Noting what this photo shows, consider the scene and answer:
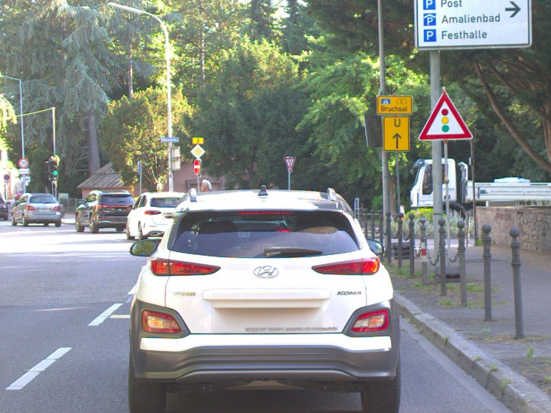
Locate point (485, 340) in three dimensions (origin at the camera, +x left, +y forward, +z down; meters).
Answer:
(-2.03, 14.33, 1.30)

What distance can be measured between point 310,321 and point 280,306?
0.70 ft

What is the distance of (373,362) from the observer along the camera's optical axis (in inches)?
368

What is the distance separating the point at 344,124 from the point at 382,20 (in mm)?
32313

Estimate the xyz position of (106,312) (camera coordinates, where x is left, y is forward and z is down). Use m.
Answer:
(2.19, 19.15, 1.37)

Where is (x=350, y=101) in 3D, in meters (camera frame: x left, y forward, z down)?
(-3.40, 66.74, -4.69)

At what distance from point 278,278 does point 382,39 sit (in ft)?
83.1

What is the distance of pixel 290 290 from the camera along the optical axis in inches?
366

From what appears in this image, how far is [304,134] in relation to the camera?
6951 cm

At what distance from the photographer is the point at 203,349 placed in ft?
30.4

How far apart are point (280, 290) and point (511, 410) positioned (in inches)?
91.9

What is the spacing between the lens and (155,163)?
78.1 metres

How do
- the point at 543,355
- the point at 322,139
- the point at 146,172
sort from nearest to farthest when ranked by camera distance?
the point at 543,355 → the point at 322,139 → the point at 146,172

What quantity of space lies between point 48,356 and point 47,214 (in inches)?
2175

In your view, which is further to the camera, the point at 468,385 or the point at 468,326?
the point at 468,326

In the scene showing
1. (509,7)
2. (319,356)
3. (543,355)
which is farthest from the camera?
(509,7)

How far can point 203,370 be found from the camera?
363 inches

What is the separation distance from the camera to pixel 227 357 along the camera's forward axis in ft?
30.3

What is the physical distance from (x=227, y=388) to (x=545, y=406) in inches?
85.9

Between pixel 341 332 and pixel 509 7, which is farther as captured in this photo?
pixel 509 7

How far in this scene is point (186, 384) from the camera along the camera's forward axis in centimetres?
926

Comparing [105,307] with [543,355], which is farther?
[105,307]

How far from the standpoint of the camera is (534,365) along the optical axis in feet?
39.6
